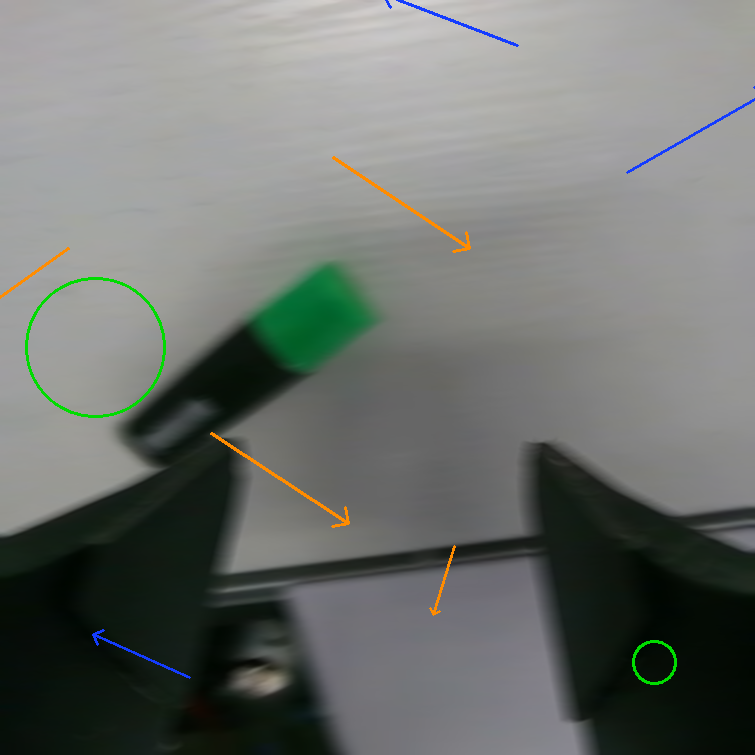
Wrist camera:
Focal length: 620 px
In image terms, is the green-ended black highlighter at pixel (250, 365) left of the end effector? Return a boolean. True
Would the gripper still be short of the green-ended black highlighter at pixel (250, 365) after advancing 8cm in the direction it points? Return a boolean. False
